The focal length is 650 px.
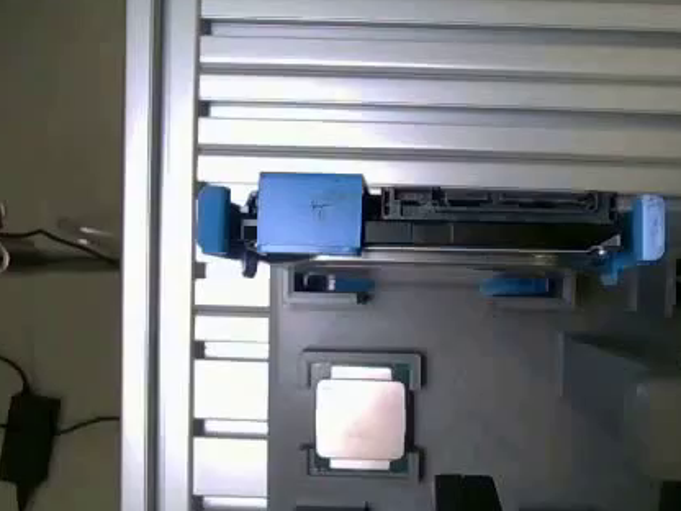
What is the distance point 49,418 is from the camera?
3.999 feet

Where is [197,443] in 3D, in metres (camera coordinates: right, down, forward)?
(-0.072, 0.096, 0.330)

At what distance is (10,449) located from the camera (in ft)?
4.026

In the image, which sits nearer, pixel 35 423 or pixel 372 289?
pixel 372 289

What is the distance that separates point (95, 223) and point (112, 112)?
20.4 centimetres

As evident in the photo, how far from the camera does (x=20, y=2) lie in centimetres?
128.2

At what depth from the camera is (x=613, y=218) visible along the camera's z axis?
0.518 ft

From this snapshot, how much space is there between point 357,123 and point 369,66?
2.9 cm

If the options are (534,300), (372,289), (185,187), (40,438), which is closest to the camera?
(534,300)

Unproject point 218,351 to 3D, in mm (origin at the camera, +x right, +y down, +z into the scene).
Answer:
(-61, 49, 333)

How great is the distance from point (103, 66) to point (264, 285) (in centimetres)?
106.3

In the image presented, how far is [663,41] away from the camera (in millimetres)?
309

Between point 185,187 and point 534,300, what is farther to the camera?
point 185,187

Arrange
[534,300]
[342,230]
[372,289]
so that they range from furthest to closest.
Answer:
[372,289]
[534,300]
[342,230]

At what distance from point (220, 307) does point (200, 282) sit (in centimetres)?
1.6

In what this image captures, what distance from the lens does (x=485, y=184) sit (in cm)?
31.7

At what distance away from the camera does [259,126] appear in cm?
33.4

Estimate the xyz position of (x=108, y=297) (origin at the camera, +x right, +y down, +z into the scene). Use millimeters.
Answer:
(-416, 78, 1213)

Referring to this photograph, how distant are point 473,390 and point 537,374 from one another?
1.26 inches

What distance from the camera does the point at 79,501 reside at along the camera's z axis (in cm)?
121.4

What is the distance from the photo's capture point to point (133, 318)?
0.336 meters

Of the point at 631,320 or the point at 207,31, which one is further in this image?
the point at 207,31

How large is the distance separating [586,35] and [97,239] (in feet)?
3.544
